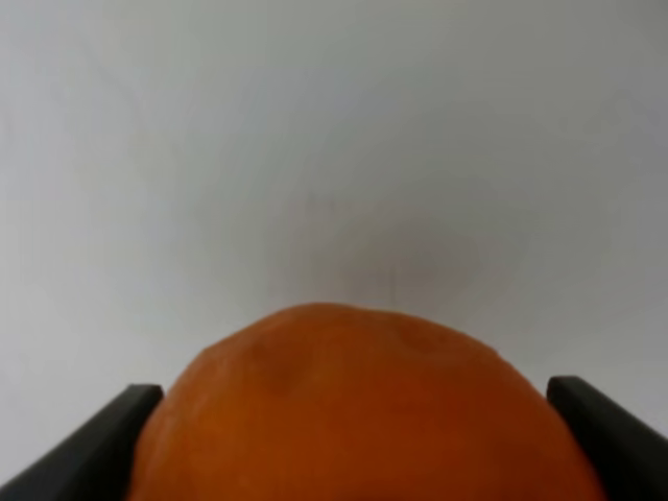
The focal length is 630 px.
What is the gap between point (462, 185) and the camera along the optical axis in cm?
16.1

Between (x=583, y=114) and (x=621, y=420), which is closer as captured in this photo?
(x=621, y=420)

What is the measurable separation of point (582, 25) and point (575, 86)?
1.4 cm

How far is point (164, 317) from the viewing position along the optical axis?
16.8cm

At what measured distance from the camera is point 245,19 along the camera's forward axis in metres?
0.142

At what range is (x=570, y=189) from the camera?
0.164m

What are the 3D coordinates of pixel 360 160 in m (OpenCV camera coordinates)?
(0.007, -0.024, 0.157)

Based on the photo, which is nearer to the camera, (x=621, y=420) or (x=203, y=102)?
(x=621, y=420)

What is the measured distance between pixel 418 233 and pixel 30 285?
0.100m

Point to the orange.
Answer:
(355, 419)

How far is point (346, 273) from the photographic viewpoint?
167 millimetres

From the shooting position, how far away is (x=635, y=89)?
15.6 cm

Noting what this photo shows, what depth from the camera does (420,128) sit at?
15.5 centimetres

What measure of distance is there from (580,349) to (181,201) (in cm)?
11.8

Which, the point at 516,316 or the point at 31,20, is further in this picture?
the point at 516,316

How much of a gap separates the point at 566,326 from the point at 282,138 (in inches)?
3.74

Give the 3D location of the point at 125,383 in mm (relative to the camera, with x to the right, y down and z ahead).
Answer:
(-56, 35, 173)

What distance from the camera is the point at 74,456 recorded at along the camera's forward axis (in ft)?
0.300
